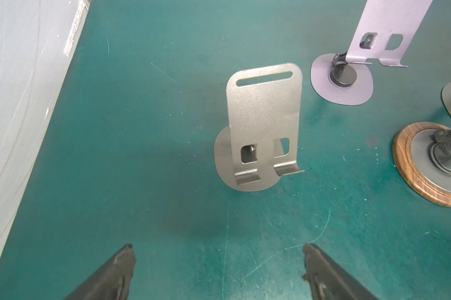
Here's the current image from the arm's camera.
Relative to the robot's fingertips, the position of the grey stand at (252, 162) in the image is higher.
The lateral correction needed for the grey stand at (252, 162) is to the right.
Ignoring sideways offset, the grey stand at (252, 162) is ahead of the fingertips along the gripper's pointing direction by 0.075 m.
